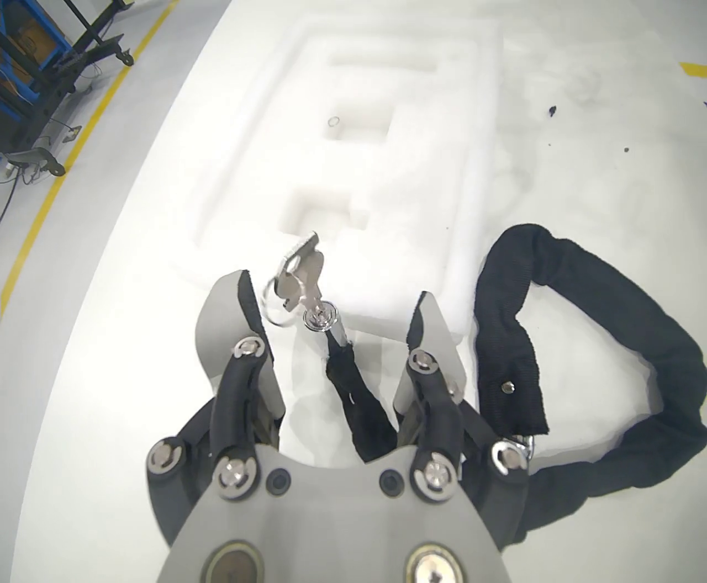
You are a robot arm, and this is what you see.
Which is the far one, the spot at pixel x=130, y=274 or the foam tray @ x=419, y=164?
Answer:
The spot at pixel x=130, y=274.
Tell me the distance from the camera to the key @ x=302, y=269. I need it in mm. A rough figure will do.
Answer:
116 mm.
The key @ x=302, y=269 is how far from the foam tray @ x=419, y=164 (mm)? A rough figure will do.
Answer:
131 mm.
Give the 3D distance separating the spot at pixel x=130, y=274 and the keyhole @ x=320, y=319. I need it in mm. A rough figure will do.
Answer:
207 mm.
Which is nearer to us in this shot, the spot at pixel x=84, y=197 or the spot at pixel x=569, y=490?
Answer:
The spot at pixel x=569, y=490.
Guess how far the spot at pixel x=223, y=90 is from the lens. I need it in mm. A rough figure will do.
Answer:
300 mm.
